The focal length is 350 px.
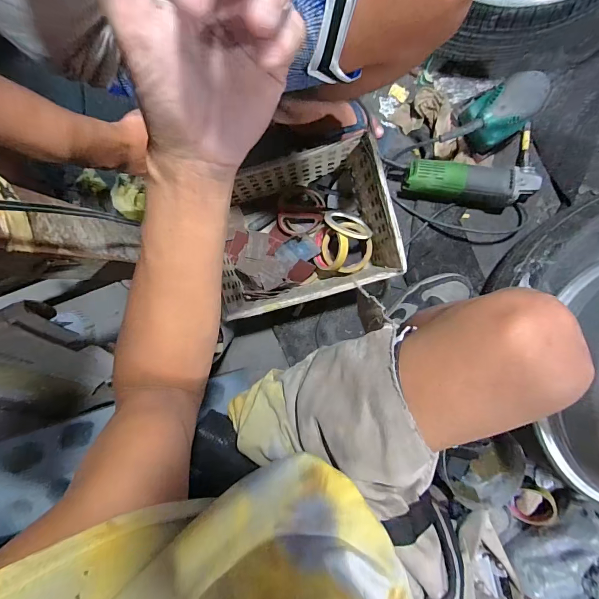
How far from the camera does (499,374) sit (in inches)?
10.76

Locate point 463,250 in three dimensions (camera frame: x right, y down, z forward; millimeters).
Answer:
(337, -100, 726)

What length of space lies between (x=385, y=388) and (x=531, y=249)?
0.46 metres

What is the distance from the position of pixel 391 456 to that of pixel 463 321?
5.48 inches

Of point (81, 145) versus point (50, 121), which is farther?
point (81, 145)

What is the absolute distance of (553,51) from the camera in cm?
67.8

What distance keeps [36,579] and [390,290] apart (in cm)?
68.4

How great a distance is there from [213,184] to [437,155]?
61.5 cm

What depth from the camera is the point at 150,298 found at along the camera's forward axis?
0.28 metres

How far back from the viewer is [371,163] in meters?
0.58

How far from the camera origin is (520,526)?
2.405 feet

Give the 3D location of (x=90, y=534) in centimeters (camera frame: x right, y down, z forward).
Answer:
(-9.7, 11.0, 16.5)

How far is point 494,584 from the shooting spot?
0.50 m

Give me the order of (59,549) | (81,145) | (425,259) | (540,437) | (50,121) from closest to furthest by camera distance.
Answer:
(59,549) < (50,121) < (81,145) < (540,437) < (425,259)

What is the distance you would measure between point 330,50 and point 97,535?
39.3cm

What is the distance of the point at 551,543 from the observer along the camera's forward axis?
2.346 ft

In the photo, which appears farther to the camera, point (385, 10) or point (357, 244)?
point (357, 244)

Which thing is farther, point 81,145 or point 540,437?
point 540,437

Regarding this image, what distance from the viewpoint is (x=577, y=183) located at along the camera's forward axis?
2.252 feet

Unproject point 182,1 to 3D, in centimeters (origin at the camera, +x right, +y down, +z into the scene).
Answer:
(-4.8, -12.2, 14.5)

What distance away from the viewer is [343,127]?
67.3 centimetres

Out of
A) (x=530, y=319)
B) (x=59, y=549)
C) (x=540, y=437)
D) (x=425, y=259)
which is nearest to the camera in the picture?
(x=59, y=549)

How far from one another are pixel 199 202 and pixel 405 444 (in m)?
0.27
